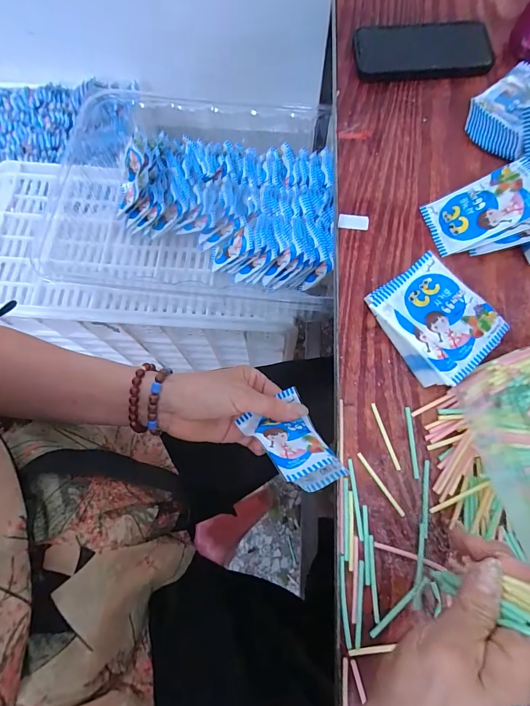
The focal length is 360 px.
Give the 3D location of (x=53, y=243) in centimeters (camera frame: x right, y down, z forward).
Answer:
(-37.9, -19.7, 66.0)

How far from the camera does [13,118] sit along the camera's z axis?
3.126ft

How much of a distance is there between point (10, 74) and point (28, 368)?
1047mm

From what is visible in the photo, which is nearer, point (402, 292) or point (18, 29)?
point (402, 292)

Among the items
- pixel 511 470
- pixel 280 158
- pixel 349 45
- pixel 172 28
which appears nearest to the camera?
pixel 511 470

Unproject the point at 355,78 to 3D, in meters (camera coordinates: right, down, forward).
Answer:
(0.116, -0.351, 0.460)

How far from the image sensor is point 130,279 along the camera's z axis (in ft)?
2.031

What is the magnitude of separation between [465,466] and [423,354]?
0.102m

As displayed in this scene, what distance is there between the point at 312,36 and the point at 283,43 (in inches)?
2.59

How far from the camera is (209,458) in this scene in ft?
1.688

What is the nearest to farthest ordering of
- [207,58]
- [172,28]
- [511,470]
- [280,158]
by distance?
[511,470] → [280,158] → [172,28] → [207,58]

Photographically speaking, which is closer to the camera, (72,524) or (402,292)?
(72,524)

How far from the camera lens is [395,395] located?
34.1 cm

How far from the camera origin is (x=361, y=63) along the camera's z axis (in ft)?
1.527

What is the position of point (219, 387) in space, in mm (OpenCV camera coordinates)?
(-39, 30, 315)

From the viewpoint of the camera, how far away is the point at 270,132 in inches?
23.81

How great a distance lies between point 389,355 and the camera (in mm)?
353

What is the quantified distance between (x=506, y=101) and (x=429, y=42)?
5.20 inches

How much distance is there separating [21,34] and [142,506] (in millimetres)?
1003

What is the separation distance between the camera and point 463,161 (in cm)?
41.4

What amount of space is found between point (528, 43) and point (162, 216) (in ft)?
1.810

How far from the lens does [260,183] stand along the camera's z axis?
0.603 m

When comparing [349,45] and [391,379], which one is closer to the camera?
[391,379]
